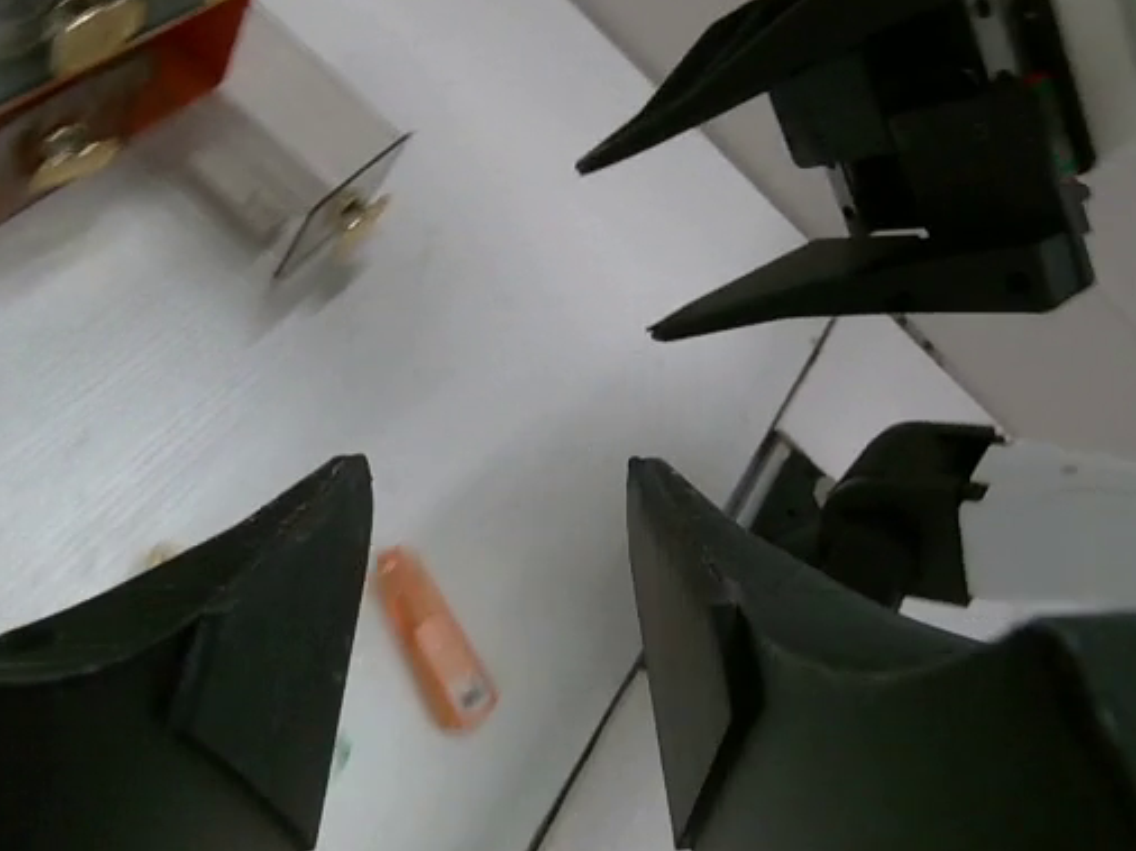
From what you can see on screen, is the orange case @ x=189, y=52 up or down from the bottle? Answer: up
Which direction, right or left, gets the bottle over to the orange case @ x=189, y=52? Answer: left
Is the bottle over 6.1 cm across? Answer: no
